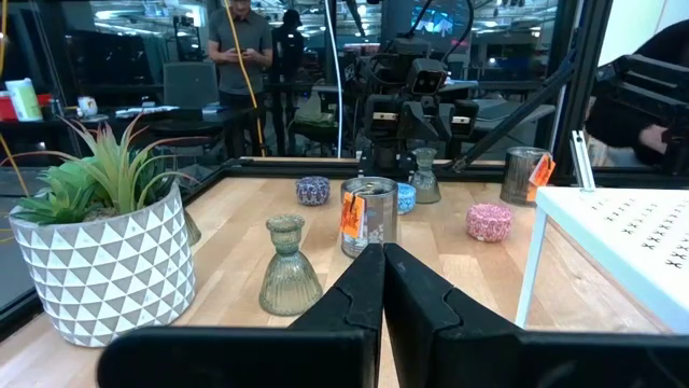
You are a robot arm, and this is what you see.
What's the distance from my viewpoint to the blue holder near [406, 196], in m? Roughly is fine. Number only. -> 0.59
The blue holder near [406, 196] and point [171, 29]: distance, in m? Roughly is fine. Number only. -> 3.41
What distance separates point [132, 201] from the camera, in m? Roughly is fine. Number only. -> 0.31
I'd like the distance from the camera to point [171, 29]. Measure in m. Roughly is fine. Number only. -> 3.13
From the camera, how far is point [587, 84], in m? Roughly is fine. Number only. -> 0.66
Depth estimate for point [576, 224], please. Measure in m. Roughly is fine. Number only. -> 0.21
